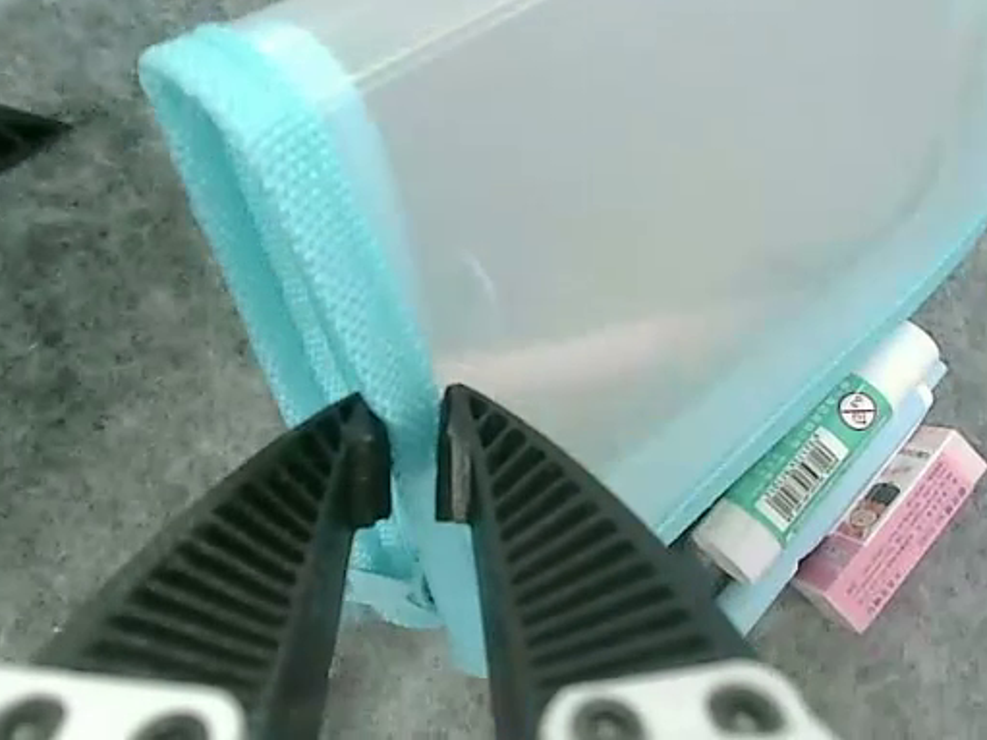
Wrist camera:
Could you estimate how far the white tube is from the camera? Reply in plain English. -> The range from the camera to the white tube is 9.0 inches.
Can u tell how long the small pink box is
Reply in plain English. -> Tip to tip, the small pink box measures about 2.4 inches.
Give me the depth of the small pink box. Reply in plain English. -> By my estimate, the small pink box is 9.1 inches from the camera.
